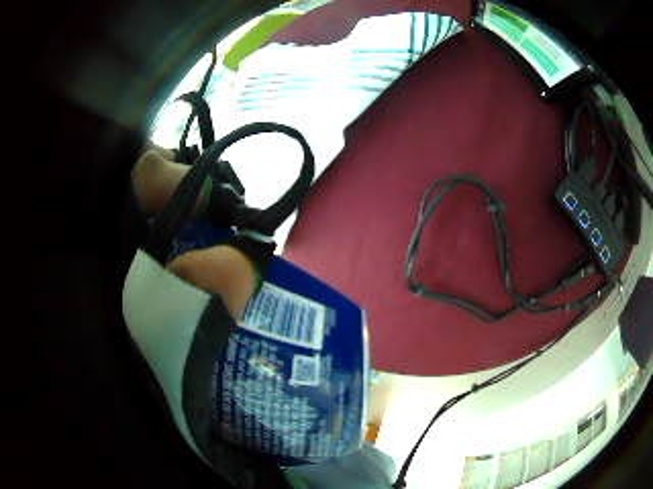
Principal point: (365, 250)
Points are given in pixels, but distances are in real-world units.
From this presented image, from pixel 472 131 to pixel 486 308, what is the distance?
178 millimetres

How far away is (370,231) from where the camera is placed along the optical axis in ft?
0.524

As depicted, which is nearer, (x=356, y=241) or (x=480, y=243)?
(x=480, y=243)

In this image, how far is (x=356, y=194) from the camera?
15.0 centimetres

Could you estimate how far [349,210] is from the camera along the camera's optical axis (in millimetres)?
160

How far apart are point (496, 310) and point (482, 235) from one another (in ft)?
0.318

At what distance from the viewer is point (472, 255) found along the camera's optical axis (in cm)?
12.7

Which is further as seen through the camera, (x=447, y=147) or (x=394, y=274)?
(x=394, y=274)

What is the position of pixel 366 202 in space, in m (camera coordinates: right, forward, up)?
(0.001, 0.149, 0.047)

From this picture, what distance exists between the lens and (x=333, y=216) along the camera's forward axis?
0.563 ft

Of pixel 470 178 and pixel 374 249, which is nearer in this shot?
pixel 470 178

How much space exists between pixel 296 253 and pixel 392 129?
0.216 metres

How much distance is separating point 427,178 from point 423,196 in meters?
0.016

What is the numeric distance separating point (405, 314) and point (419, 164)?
6.80 inches

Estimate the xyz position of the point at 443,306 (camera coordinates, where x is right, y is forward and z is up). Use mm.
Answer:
(91, 160, -66)

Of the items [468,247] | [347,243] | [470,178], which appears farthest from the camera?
[347,243]

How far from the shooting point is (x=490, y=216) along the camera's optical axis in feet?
0.350

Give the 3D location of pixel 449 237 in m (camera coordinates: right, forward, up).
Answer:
(0.078, 0.130, 0.012)

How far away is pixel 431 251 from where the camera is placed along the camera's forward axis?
14.3 cm

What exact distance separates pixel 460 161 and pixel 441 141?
0.022 metres

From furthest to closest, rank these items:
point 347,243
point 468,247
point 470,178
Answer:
point 347,243 > point 468,247 > point 470,178

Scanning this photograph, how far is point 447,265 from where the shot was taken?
0.141 meters

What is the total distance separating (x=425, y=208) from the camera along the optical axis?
12.5 centimetres
